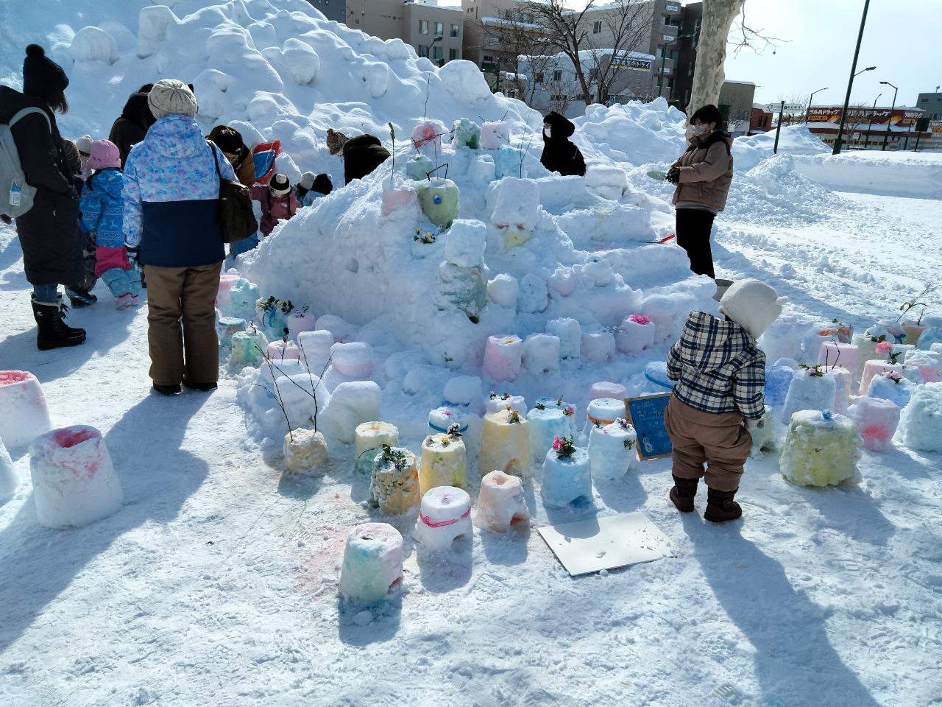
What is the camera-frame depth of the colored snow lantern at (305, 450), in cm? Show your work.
Edges: (304, 428), (304, 473)
Real span parallel to the image plane: about 23.0 cm
Span in pixels = 473 - 428 = 45 px
Focal length: about 610 px
Distance from the camera = focal length * real span / span in pixels = 610 * 23.0 / 45 = 311.8 cm
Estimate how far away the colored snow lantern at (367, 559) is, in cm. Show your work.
Edges: (367, 522), (366, 605)
Real span parallel to the image plane: about 31.0 cm
Span in pixels = sqrt((367 - 366)^2 + (605 - 522)^2) = 83 px
Distance from the camera = focal length * real span / span in pixels = 610 * 31.0 / 83 = 227.8 cm
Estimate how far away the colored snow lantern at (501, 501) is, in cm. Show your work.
Edges: (499, 470), (499, 532)
Real span parallel to the image plane: about 27.4 cm
Span in pixels = 532 - 470 = 62 px
Distance from the camera = focal length * real span / span in pixels = 610 * 27.4 / 62 = 269.6 cm
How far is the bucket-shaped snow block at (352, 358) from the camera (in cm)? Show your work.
Edges: (330, 361), (373, 361)
Real span parallel to the image plane: about 27.6 cm
Span in pixels = 373 - 330 = 43 px
Distance from the camera = focal length * real span / span in pixels = 610 * 27.6 / 43 = 391.5 cm
